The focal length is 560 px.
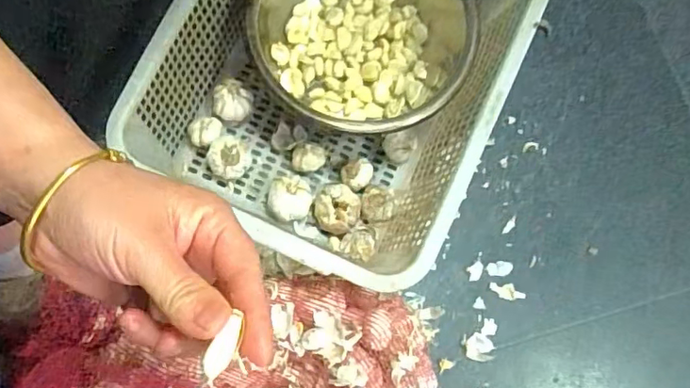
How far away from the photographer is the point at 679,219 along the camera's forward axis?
2.543 feet

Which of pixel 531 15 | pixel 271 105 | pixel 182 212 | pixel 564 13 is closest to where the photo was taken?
pixel 182 212

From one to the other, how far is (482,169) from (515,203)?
2.43 inches

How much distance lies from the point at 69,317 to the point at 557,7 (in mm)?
768

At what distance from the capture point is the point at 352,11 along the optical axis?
78.6 cm

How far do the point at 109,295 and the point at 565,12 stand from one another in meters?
0.783

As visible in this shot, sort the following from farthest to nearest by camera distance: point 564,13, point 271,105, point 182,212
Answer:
point 564,13 > point 271,105 > point 182,212

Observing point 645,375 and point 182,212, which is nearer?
point 182,212

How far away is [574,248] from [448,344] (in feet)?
0.684

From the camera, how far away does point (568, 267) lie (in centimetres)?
74.3

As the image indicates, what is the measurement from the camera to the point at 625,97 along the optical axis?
2.742 ft

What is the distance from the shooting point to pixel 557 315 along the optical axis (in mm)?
721

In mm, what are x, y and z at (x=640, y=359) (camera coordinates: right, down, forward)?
(358, 206, 717)

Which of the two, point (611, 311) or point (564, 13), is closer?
point (611, 311)

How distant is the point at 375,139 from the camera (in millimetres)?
746

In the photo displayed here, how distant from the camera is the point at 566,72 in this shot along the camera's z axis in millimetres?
836

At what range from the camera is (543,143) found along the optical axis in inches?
31.33

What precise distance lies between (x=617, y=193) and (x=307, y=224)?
404 mm

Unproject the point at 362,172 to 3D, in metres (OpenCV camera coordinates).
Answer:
(0.019, -0.025, 0.718)

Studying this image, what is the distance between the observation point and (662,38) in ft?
2.864

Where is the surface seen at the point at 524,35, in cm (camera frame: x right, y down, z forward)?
(19.1, -17.0, 66.7)

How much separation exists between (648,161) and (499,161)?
0.642 ft

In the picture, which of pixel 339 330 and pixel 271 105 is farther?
pixel 271 105
